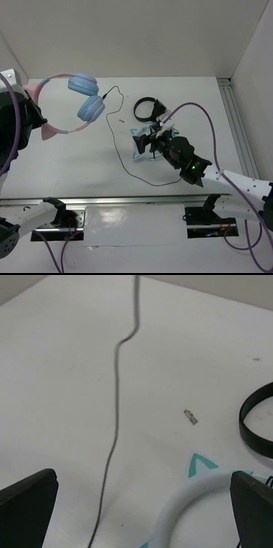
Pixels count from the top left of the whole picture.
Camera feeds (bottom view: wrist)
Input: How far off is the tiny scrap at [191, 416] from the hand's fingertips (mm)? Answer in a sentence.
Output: The distance separating the tiny scrap at [191, 416] from the fingertips is 313 mm.
